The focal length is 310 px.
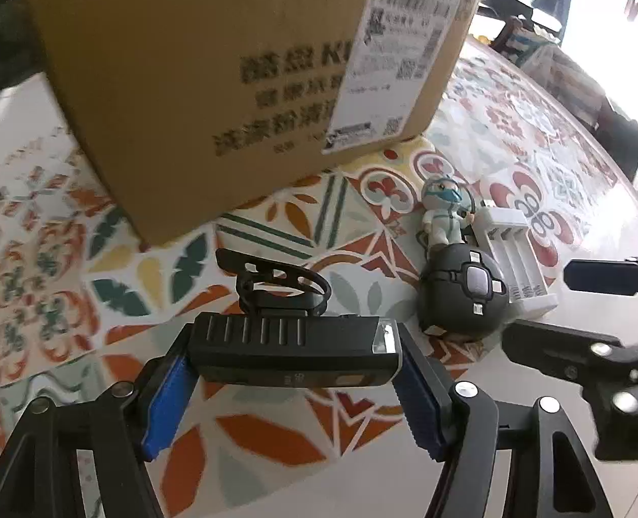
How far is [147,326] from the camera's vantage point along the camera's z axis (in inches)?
5.61

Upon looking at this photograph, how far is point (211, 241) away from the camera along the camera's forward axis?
17.1 centimetres

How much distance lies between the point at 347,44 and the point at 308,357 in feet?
0.439

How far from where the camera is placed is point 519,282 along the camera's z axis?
0.170 metres

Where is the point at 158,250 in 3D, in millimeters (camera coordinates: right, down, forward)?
(-93, -4, 164)

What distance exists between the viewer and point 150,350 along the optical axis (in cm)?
13.7

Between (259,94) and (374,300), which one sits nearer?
(259,94)

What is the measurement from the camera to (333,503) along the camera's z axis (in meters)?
0.113

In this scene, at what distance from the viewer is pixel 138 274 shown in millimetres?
155

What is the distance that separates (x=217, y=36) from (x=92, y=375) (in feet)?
0.556

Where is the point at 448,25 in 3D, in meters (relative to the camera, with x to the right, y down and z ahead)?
(0.082, -0.139, 0.137)

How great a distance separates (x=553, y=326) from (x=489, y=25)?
3.389 meters

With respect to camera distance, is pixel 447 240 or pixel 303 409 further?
pixel 447 240

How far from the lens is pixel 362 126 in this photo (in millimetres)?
182

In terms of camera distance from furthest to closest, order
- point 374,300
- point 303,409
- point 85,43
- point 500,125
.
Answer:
1. point 500,125
2. point 374,300
3. point 303,409
4. point 85,43

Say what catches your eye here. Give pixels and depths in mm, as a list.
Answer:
- black bike light (292, 352): 97 mm
- masked figurine (444, 207): 178 mm
- cardboard box (216, 71): 98 mm
- round black gadget (464, 293): 143 mm
- white charger (517, 258): 179 mm
- patterned table (43, 268): 146 mm

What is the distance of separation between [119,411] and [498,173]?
29.4 centimetres

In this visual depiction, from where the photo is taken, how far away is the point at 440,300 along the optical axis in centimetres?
14.3
